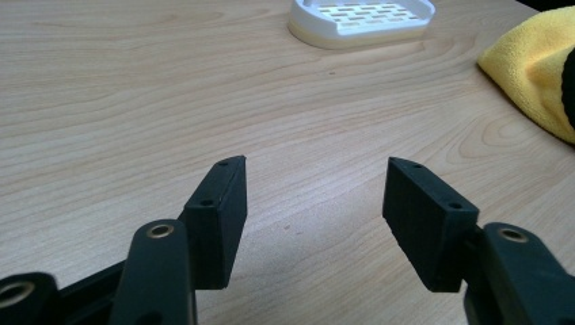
Question: Which is closer to the camera if you compare pixel (410, 178) and pixel (213, 94)?
Answer: Pixel (410, 178).

Question: Which is closer to the camera if you compare pixel (429, 133) and pixel (250, 291)?
Answer: Pixel (250, 291).

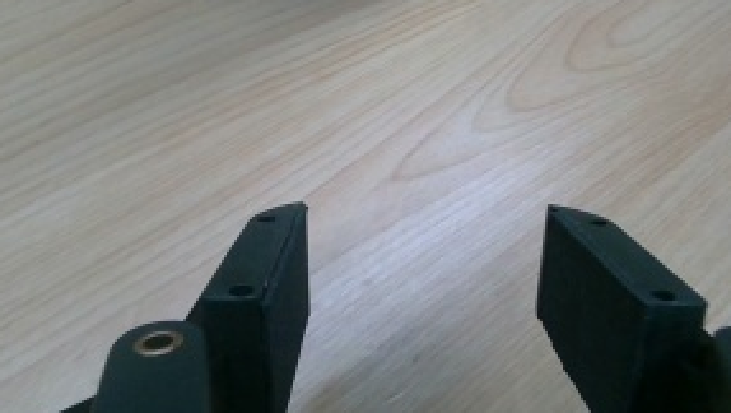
Question: Which is closer to the camera if you compare pixel (355, 77) and pixel (701, 286)?
Answer: Pixel (701, 286).

Question: Which is closer to the camera if you compare pixel (255, 297) and pixel (495, 388)?
Answer: Pixel (255, 297).

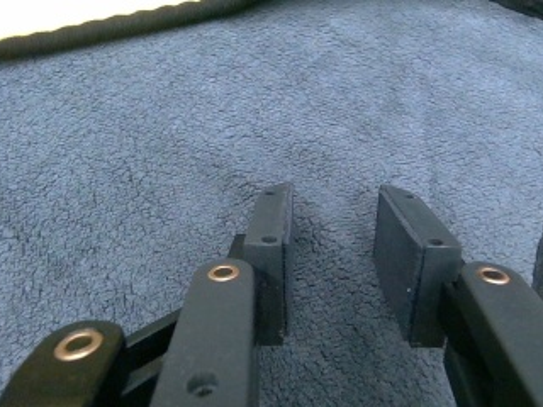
Question: Which is closer to the camera if you compare pixel (268, 111) and pixel (304, 289)?
Answer: Pixel (304, 289).

Question: Which is closer to the camera if you compare pixel (370, 326) and pixel (22, 55)?
Answer: Pixel (370, 326).

